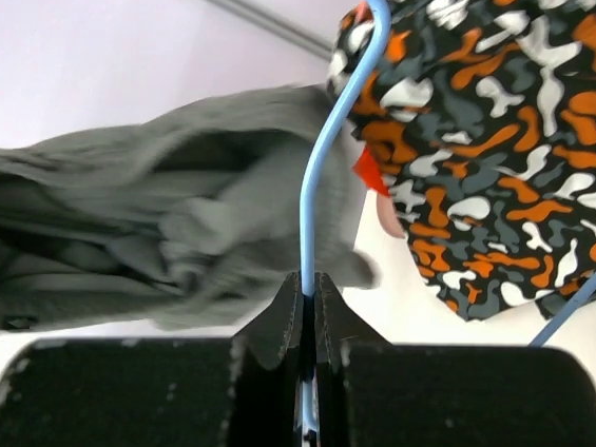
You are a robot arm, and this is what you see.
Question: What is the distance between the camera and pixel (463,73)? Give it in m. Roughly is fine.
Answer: Roughly 0.29 m.

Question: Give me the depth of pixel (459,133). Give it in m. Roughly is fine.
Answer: I'd say 0.33 m.

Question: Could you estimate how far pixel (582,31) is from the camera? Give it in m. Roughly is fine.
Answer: 0.24 m.

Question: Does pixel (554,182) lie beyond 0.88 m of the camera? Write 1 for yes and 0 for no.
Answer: 0

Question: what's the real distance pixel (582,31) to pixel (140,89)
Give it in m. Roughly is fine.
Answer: ~0.71 m

